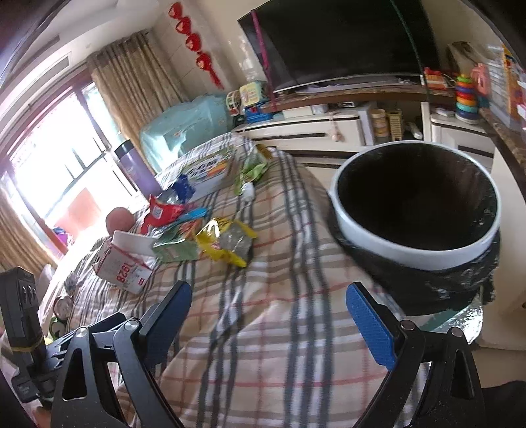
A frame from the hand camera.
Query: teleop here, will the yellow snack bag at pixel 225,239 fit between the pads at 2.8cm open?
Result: no
